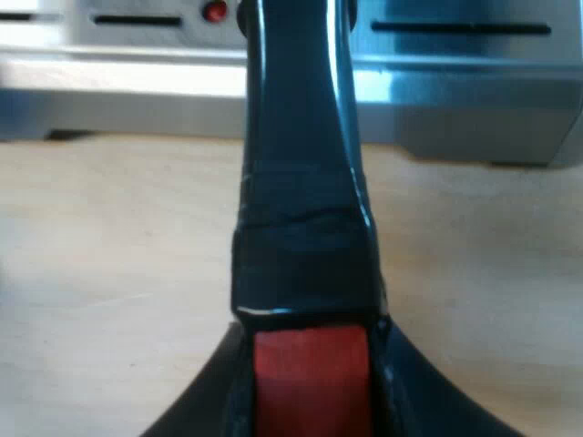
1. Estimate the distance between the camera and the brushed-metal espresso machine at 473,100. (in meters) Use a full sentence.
Looking through the camera, the brushed-metal espresso machine at 473,100 is about 0.212 meters away.
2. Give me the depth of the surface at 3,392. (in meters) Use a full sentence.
The surface at 3,392 sits 0.251 meters from the camera.
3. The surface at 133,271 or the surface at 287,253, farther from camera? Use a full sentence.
Looking at the surface at 133,271 and the surface at 287,253, the one further back is the surface at 133,271.
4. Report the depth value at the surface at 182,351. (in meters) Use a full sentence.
Looking through the camera, the surface at 182,351 is about 0.250 meters away.
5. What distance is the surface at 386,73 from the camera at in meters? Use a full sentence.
The distance from the camera to the surface at 386,73 is 0.212 meters.
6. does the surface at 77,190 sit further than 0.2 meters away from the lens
Yep.
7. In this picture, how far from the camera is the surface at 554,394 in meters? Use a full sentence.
The z-distance from the camera to the surface at 554,394 is 0.238 meters.
